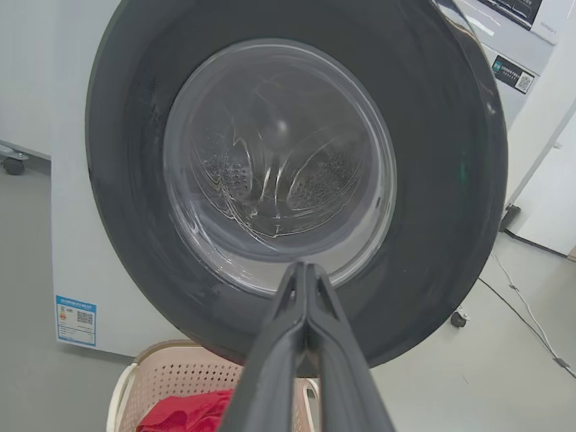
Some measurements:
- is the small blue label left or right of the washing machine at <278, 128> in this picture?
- left
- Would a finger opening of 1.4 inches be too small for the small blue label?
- yes
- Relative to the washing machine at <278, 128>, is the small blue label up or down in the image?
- down
